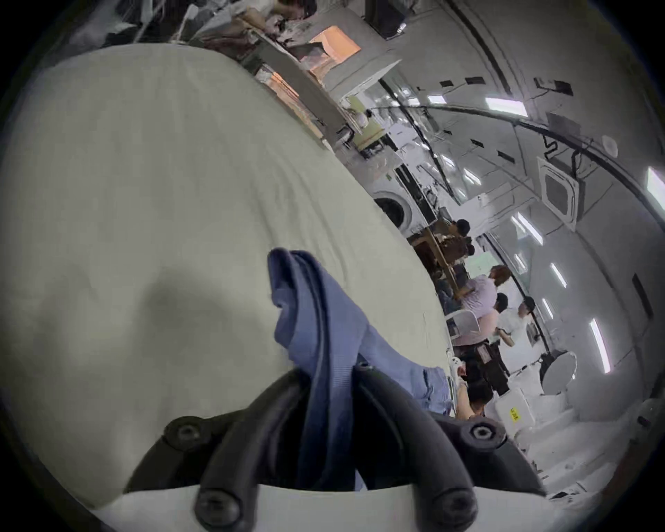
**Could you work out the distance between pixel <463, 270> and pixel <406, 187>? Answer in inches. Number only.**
66.4

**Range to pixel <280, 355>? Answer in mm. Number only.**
183

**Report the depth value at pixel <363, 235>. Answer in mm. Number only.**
559

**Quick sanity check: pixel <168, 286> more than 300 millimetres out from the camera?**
No

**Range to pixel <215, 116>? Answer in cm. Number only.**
24.3

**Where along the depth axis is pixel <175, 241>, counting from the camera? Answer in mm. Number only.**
141

